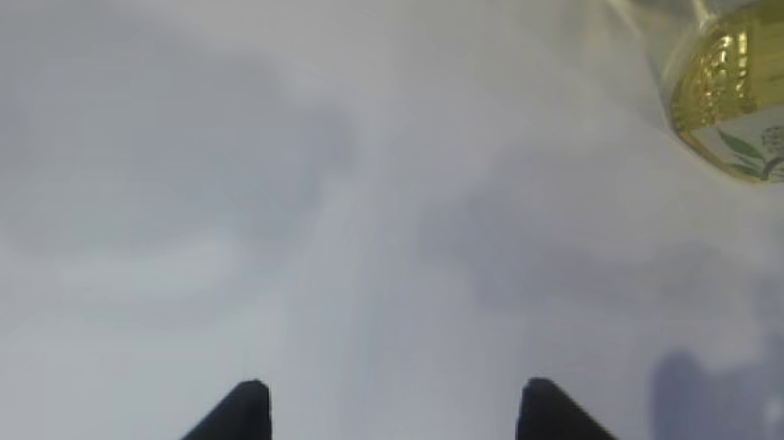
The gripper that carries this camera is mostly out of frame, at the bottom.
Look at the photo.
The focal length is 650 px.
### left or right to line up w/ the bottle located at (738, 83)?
right

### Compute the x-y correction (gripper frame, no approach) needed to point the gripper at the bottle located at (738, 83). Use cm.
right 11.9, then up 4.7

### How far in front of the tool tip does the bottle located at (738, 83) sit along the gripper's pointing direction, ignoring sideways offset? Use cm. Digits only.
13.1

